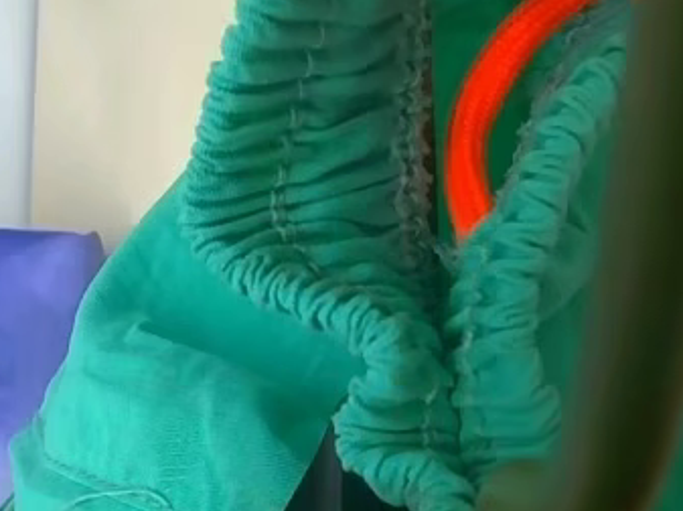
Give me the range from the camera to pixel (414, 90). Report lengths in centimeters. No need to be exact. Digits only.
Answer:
9
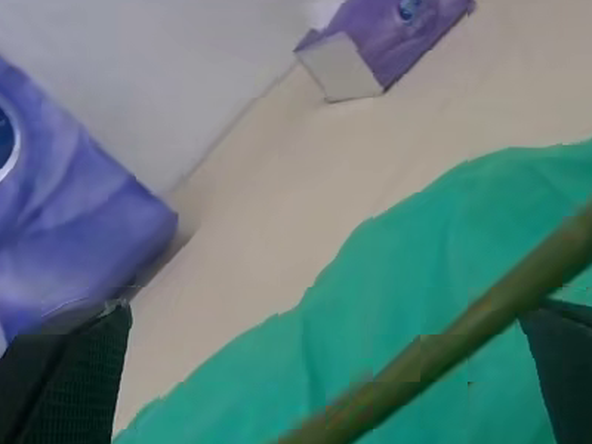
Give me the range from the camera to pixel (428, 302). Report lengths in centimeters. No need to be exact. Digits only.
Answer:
18
